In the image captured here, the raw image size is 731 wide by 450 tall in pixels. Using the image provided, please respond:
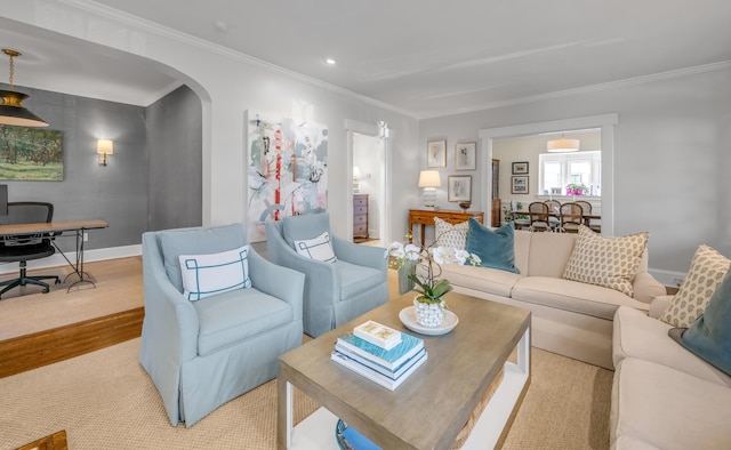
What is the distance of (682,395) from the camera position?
1.21 meters

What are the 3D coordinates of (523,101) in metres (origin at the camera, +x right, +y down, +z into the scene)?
(2.27, -1.78, 4.86)

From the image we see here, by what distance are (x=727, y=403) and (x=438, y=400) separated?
989 mm

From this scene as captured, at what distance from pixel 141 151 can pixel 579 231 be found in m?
5.98

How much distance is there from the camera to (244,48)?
326cm

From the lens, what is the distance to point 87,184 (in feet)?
15.9

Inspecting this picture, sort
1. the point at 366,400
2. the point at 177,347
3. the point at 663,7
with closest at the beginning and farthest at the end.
the point at 366,400 < the point at 177,347 < the point at 663,7

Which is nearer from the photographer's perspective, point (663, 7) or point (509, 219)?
point (663, 7)

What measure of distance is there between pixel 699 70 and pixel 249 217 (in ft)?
16.9

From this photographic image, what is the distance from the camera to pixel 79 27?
2467mm

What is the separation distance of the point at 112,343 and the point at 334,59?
3.19m

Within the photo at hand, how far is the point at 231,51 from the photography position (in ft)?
10.8

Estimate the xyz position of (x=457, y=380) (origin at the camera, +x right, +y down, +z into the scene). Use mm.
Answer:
(355, 601, 1306)

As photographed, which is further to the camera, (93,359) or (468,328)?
(93,359)

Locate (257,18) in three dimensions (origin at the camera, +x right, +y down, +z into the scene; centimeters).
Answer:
(-87, -165, 272)

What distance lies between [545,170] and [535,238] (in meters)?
5.94

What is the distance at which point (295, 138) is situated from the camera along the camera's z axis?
3875 millimetres

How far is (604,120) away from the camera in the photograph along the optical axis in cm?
427

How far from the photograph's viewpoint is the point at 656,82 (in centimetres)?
399

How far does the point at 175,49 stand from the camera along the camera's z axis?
2.97 metres

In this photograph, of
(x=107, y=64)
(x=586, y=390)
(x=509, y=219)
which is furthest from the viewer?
(x=509, y=219)

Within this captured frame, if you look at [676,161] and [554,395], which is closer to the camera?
[554,395]

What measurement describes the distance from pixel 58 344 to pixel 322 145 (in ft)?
10.00
